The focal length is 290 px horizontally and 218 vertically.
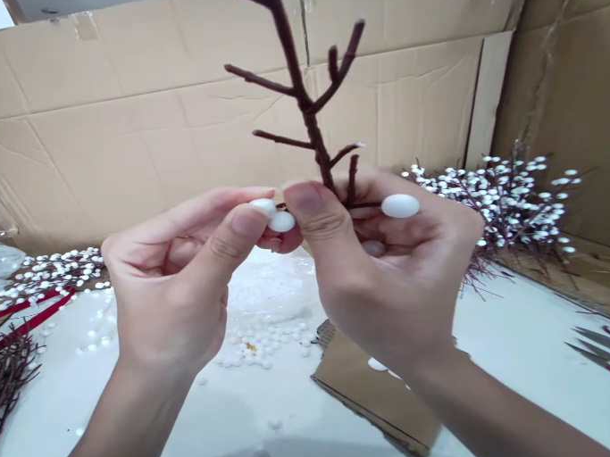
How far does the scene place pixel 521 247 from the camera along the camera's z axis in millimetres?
597

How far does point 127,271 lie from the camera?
108mm

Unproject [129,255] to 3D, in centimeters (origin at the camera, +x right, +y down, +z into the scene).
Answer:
(-7.4, 1.6, 11.0)

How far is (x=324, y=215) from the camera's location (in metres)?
0.109

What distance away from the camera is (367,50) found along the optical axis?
52.7 cm

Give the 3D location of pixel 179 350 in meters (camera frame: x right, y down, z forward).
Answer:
(-0.048, 0.063, 0.108)

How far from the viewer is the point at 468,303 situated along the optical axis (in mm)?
464

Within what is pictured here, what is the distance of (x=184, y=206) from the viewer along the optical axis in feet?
0.349

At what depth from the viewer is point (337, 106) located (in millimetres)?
578

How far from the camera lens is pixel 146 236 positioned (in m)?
0.108

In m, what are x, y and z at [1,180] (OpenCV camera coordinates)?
(-0.644, -0.135, 0.471)

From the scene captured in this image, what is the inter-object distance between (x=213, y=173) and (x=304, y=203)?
21.24 inches

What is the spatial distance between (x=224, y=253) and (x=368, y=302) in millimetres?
51

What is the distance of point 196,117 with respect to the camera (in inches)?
20.15
